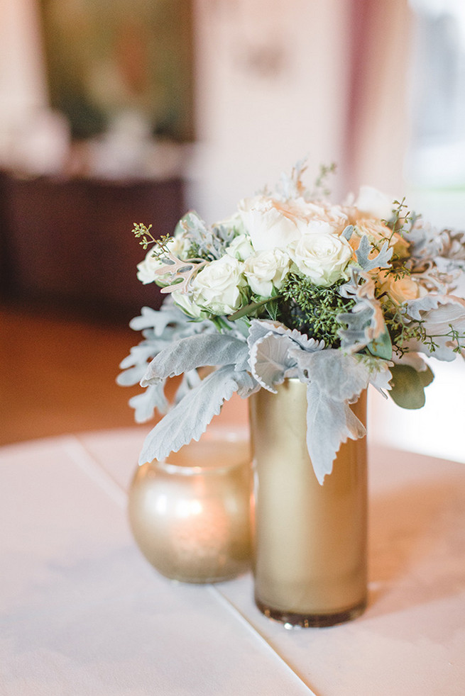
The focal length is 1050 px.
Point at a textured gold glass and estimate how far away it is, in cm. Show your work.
Location: (307, 517)
Edge pixels: (287, 381), (321, 624)
Apparent size = √((321 − 287)² + (624 − 381)²) = 245 px
Physical size ≈ 18.5 cm
Depth = focal length × physical size / apparent size = 1050 × 18.5 / 245 = 79.3 cm
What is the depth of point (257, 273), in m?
0.732
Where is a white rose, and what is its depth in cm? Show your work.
Location: (321, 257)
Edge pixels: (289, 250), (347, 263)
Apparent size = √((347 − 289)² + (263 − 250)²) = 59 px
Physical size ≈ 4.1 cm
Depth = focal length × physical size / apparent size = 1050 × 4.1 / 59 = 73.0 cm
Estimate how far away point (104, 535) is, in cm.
96.4
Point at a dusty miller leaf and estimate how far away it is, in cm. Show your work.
Location: (193, 413)
Edge pixels: (139, 461), (247, 373)
Apparent size = √((247 − 139)² + (461 − 373)²) = 139 px
Physical size ≈ 10.0 cm
Depth = focal length × physical size / apparent size = 1050 × 10.0 / 139 = 75.5 cm
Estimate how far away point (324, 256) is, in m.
0.715
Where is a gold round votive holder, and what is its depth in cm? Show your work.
Location: (195, 509)
Edge pixels: (178, 579), (215, 429)
Apparent size = √((215 − 178)² + (579 − 429)²) = 154 px
Physical size ≈ 12.5 cm
Depth = focal length × physical size / apparent size = 1050 × 12.5 / 154 = 85.2 cm
